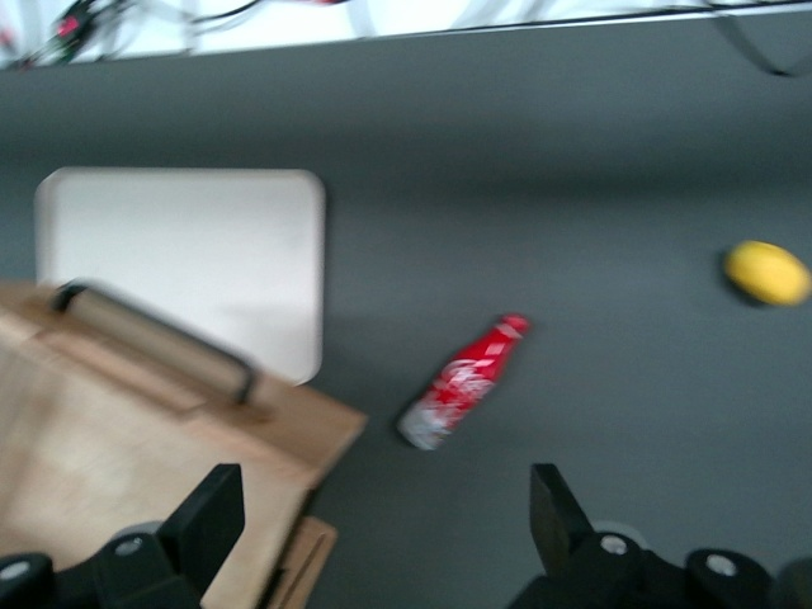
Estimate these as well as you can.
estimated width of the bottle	5.5 centimetres
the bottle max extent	20.1 centimetres
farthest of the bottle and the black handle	the bottle
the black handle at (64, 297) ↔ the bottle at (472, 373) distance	39.7 centimetres
